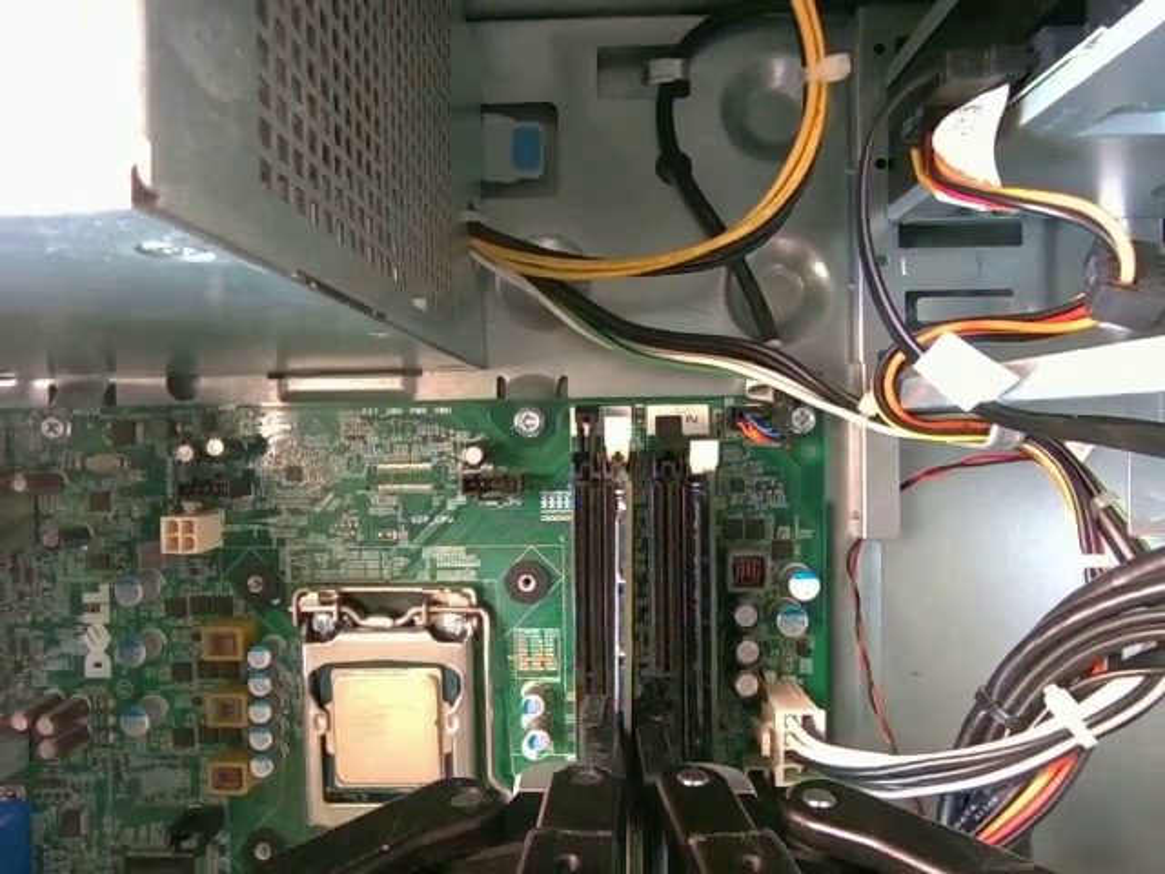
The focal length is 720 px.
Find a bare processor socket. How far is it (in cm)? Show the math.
Position in the image: (388, 720)
Edge pixels: (387, 667), (387, 789)
Span in the image = 789 - 667 = 122 px
Actual span ≈ 3.4 cm
Distance = focal length × actual span / span in the image = 720 × 3.4 / 122 = 20.1 cm
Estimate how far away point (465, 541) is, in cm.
19.5
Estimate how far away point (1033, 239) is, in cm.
19.4
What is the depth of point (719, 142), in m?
0.20
